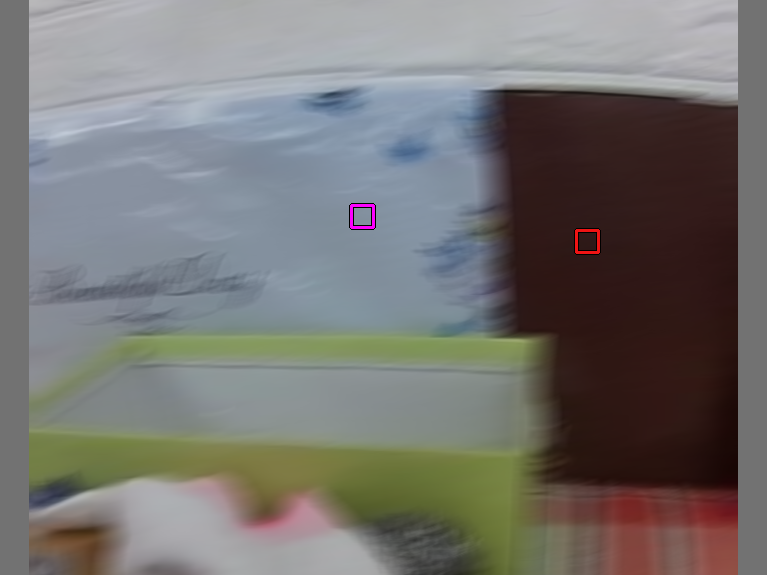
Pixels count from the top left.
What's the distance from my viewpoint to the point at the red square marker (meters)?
0.433

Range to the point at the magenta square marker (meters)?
0.455

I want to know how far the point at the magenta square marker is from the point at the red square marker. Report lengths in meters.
0.137

